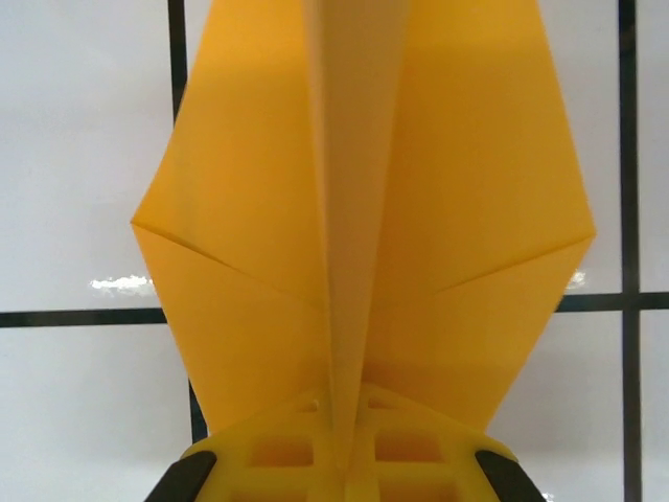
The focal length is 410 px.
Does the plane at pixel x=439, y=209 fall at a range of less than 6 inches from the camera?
yes
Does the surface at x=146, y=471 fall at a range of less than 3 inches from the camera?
no
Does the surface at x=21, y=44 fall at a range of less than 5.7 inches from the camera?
yes
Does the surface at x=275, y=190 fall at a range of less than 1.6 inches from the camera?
no
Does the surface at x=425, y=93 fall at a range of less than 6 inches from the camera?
yes
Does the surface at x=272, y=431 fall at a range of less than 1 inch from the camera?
no
